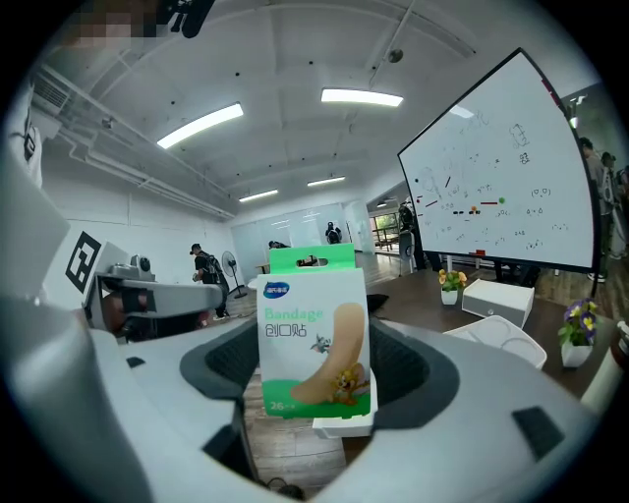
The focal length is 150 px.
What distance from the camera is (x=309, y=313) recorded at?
82 millimetres

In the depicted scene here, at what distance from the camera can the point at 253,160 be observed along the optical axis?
11.577 feet

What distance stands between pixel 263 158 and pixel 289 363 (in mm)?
4543

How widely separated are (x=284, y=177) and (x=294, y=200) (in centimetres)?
90.1

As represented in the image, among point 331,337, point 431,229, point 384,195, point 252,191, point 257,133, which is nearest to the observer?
point 331,337

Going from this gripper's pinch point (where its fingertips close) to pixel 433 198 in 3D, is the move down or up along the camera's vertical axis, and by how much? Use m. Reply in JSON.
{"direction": "up", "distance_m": 0.411}

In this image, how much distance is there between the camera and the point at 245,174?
402.0 cm

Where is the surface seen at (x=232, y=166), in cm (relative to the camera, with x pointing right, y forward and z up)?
(-223.1, 347.0, 227.4)

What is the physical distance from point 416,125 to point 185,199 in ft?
17.988

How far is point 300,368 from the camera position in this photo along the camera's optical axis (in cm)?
7.2

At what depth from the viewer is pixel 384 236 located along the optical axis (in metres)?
4.981

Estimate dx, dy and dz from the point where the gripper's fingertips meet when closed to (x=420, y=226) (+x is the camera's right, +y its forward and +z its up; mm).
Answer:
(894, 967, 242)

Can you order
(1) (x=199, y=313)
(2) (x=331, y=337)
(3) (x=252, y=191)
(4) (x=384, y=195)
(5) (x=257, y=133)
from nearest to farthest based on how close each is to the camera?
(2) (x=331, y=337) < (1) (x=199, y=313) < (5) (x=257, y=133) < (4) (x=384, y=195) < (3) (x=252, y=191)

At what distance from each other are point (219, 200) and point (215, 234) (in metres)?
1.141

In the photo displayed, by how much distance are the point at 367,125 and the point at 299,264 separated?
4395mm

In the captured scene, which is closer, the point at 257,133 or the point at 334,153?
the point at 257,133

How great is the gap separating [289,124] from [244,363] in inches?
149.59

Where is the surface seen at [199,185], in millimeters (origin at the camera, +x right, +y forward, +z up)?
(-3176, 3319, 1775)

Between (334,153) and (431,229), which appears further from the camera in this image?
(334,153)

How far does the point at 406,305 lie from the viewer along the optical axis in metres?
0.580

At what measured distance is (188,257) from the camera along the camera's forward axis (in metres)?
2.926

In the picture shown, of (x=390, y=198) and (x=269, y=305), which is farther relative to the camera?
(x=390, y=198)

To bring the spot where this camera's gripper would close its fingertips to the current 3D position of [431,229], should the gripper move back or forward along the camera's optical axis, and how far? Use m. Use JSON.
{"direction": "forward", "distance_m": 0.846}

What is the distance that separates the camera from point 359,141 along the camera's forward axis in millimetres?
3616

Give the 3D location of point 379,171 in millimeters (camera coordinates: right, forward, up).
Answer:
(2086, 4134, 2451)

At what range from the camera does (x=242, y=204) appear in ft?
16.686

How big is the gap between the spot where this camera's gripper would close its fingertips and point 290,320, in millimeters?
28
